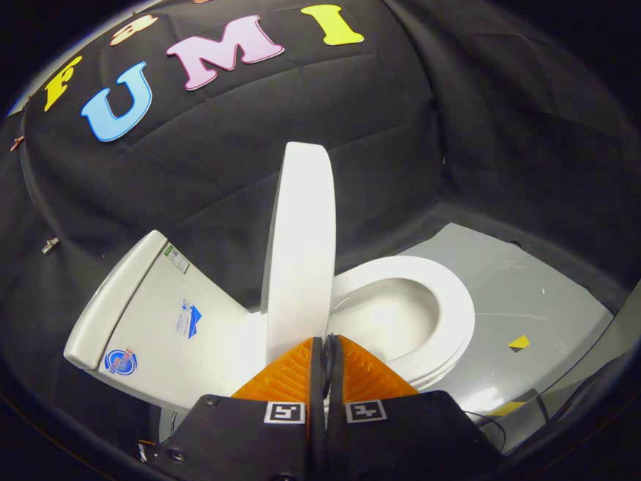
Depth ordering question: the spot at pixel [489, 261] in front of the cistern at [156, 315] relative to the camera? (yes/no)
No.

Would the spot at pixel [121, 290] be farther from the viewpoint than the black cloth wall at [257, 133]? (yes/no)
No.

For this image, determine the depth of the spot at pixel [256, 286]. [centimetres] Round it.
97

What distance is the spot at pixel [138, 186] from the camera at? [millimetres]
616

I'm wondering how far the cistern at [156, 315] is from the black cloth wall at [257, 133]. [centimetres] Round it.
61

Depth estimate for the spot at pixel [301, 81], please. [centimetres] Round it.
57

